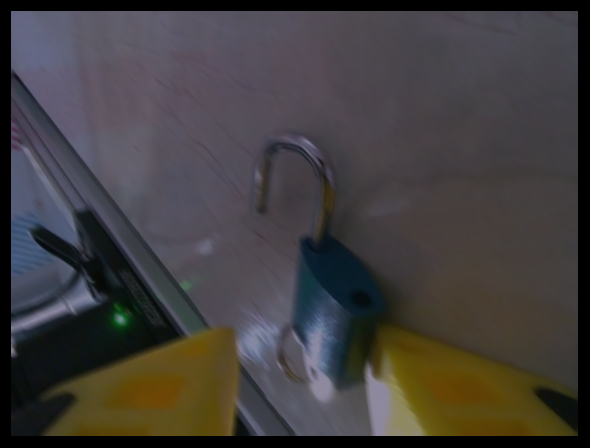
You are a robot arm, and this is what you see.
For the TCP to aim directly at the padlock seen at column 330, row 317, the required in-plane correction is 0.6 centimetres to the right and 1.2 centimetres up.
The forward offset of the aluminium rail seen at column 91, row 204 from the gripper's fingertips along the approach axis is 17.2 centimetres.
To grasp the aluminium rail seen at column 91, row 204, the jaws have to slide left.
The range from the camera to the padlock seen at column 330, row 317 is 8.5 centimetres.
